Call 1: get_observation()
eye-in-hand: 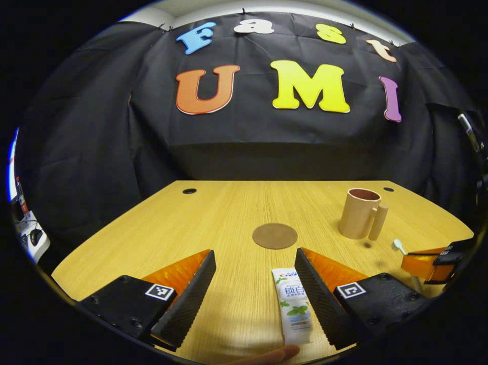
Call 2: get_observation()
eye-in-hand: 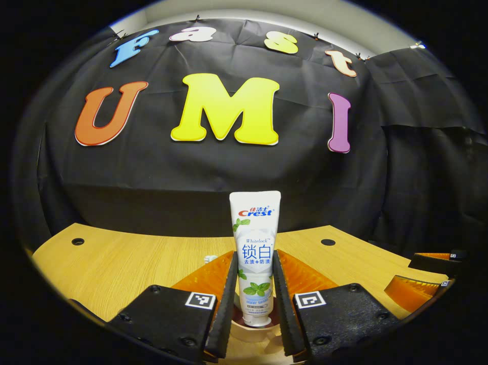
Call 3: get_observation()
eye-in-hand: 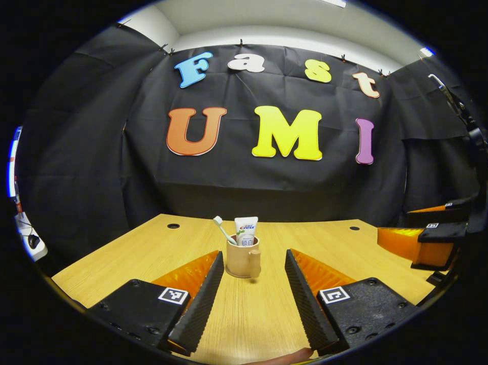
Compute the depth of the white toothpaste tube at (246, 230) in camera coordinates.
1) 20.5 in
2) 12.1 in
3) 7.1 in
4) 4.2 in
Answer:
2
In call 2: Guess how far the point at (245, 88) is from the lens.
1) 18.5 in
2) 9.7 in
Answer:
1
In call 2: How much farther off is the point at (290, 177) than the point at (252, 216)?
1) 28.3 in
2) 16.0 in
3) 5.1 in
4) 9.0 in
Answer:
2
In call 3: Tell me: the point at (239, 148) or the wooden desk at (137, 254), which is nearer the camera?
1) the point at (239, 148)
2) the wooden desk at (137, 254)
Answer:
2
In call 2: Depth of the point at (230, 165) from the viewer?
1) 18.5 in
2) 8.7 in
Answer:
1
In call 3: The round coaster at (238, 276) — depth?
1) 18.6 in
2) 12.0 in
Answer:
2
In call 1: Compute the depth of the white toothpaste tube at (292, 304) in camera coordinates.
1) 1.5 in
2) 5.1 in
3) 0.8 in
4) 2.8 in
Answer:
2
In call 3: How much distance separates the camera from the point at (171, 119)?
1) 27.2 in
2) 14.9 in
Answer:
1
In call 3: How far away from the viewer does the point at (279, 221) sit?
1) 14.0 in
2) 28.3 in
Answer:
2
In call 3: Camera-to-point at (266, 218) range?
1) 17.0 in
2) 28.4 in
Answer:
2
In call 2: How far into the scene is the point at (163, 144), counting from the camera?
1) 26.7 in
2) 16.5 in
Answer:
2
